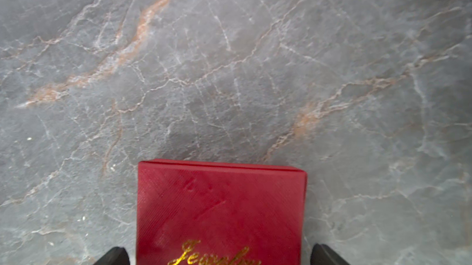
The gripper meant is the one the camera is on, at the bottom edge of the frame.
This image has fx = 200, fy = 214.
* **in-plane offset from the tool axis to the red box at pixel (x=220, y=215):** 0.000 m to the left; 0.016 m up
* **the red box at pixel (x=220, y=215) forward distance from tips along the gripper's axis:** 0.009 m
